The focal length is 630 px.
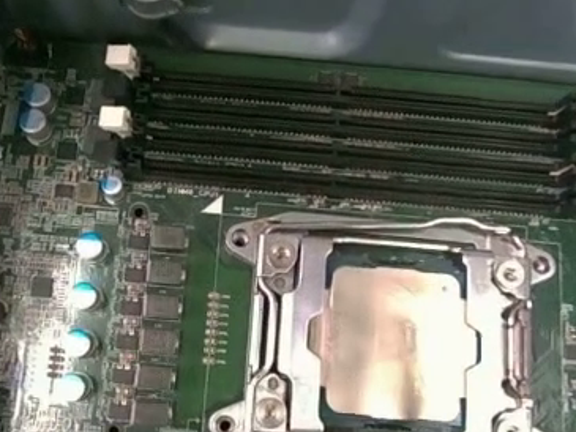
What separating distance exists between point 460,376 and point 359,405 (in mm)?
31

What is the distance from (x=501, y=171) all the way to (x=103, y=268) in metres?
0.128

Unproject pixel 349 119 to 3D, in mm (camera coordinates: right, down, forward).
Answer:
(19, -31, 203)

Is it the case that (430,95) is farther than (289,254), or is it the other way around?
(430,95)

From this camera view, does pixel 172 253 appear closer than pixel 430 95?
Yes

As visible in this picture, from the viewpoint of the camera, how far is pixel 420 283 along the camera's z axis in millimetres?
188

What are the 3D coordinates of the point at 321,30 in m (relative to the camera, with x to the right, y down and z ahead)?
(0.010, -0.059, 0.203)

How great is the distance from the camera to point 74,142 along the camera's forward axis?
194mm

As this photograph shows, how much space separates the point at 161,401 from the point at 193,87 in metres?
0.098

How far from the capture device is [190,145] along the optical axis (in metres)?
0.197

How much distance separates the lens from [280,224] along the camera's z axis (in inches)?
7.55

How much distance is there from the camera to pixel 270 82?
20.3 centimetres

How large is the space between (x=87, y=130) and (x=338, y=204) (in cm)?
8.2

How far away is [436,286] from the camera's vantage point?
0.619 ft

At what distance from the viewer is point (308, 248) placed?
18.9cm

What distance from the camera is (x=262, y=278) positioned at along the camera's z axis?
0.187m

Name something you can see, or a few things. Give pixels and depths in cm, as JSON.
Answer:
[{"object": "cpu", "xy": [390, 336], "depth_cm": 18.4}, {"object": "cover", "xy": [302, 366], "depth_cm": 18.0}]
